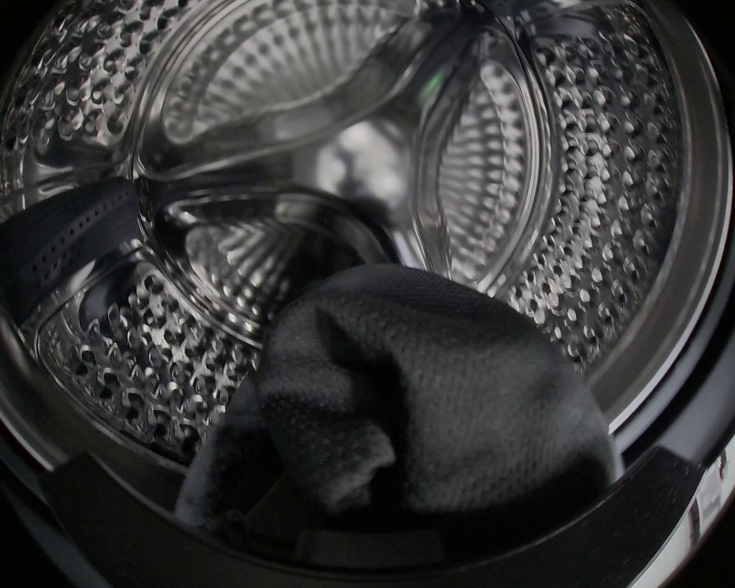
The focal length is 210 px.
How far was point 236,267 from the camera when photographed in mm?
217

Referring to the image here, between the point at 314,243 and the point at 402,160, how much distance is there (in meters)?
0.122

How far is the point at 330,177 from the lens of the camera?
0.174 m

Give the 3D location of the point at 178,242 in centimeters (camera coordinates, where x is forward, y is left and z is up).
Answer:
(18.6, 22.2, 5.8)

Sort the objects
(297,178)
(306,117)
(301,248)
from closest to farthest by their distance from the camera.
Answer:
(306,117)
(297,178)
(301,248)

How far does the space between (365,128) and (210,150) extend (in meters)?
0.149

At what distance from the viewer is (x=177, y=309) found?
17.3cm

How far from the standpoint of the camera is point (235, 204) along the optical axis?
0.595 ft

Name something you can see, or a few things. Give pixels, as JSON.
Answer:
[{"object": "drum", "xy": [608, 182]}, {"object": "garment", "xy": [433, 382]}]

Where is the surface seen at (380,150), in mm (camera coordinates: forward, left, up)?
(162, -11, 128)

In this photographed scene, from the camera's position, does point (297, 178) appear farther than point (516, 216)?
No

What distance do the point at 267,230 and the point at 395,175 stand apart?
0.143 meters

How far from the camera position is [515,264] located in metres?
0.248

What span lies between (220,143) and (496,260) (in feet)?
1.168

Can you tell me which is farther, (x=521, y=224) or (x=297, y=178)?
(x=521, y=224)

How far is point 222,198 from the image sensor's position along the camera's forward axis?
0.573 feet

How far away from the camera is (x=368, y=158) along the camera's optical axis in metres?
0.166

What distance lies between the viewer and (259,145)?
0.148 meters
